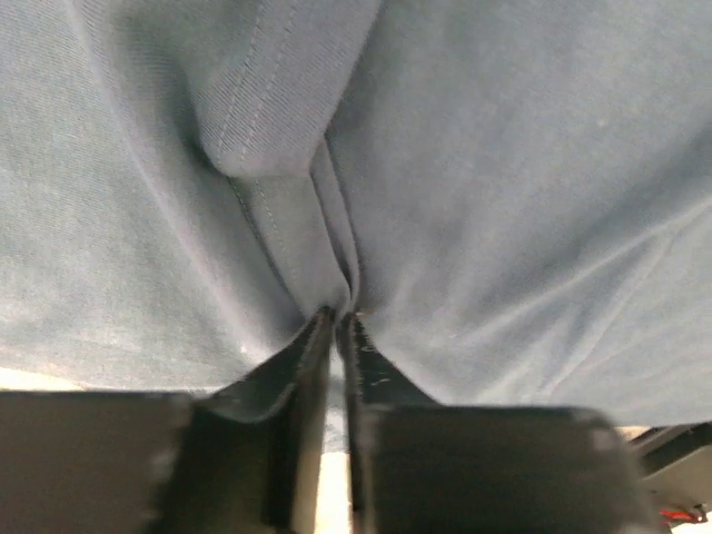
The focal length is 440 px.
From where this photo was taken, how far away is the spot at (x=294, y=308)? 14.3 cm from the camera.
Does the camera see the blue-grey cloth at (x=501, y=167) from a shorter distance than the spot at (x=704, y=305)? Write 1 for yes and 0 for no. 1
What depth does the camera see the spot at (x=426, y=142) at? Looks like 11.7 cm.
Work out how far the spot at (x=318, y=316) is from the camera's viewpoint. The depth is 13.4 cm.
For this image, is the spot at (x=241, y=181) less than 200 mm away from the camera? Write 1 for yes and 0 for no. 1
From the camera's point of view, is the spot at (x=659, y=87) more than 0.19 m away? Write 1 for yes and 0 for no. 0
